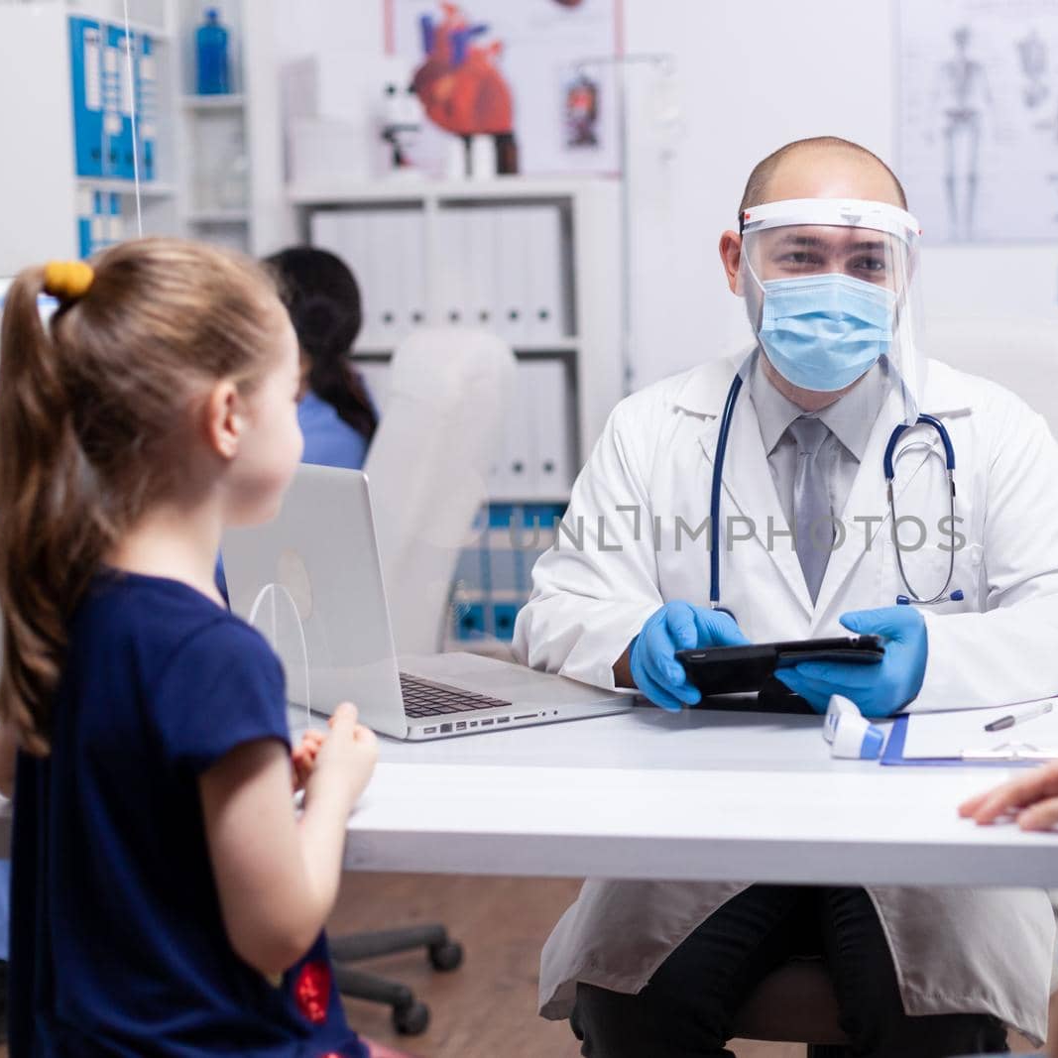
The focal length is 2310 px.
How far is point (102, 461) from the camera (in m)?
1.674
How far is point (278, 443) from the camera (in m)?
1.732
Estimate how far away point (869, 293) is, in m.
2.363
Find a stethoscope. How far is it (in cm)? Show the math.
Location: (891, 508)
Endpoints: (714, 486), (955, 524)
Apparent size = √((955 − 714)² + (524 − 486)²) = 244 px
Physical size ≈ 25.0 cm
Depth = focal length × physical size / apparent size = 2310 × 25.0 / 244 = 236.7 cm
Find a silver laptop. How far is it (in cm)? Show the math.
Location: (365, 629)
Endpoints: (228, 530), (625, 711)
Apparent size = √((625 − 228)² + (711 − 530)²) = 436 px
Physical size ≈ 39.4 cm
Depth = focal length × physical size / apparent size = 2310 × 39.4 / 436 = 208.7 cm
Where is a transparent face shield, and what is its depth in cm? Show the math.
Location: (834, 293)
Endpoints: (775, 201), (915, 419)
Apparent size = √((915 − 775)² + (419 − 201)²) = 259 px
Physical size ≈ 26.5 cm
Depth = focal length × physical size / apparent size = 2310 × 26.5 / 259 = 236.4 cm
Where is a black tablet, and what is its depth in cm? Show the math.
Location: (769, 660)
Endpoints: (685, 673), (881, 645)
Apparent size = √((881 − 685)² + (673 − 645)²) = 198 px
Physical size ≈ 17.7 cm
Depth = focal length × physical size / apparent size = 2310 × 17.7 / 198 = 206.5 cm
